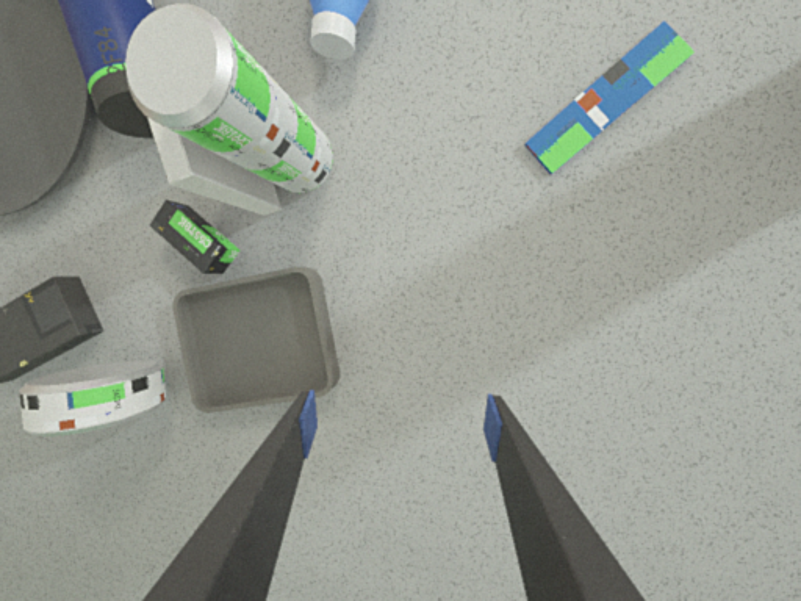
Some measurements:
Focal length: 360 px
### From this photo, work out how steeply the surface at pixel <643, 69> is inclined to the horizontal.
0°

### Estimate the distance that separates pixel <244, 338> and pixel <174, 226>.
10.3 cm

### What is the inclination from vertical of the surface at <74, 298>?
0°

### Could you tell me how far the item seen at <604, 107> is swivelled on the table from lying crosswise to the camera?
40°

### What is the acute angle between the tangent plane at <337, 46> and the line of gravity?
0°

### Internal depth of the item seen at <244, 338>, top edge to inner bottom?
1.3 cm

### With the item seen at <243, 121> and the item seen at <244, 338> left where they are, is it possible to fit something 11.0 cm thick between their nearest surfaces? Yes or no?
no

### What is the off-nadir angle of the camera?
10°

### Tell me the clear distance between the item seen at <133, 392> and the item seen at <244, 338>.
1.8 cm

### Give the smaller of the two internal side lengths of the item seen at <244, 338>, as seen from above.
9.5 cm

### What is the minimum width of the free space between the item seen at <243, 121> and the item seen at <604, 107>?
14.3 cm

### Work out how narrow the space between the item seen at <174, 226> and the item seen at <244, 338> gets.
0.8 cm

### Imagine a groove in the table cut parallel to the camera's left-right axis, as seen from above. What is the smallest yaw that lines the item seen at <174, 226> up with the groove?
40°

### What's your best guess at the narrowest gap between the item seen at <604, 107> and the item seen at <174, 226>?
23.7 cm

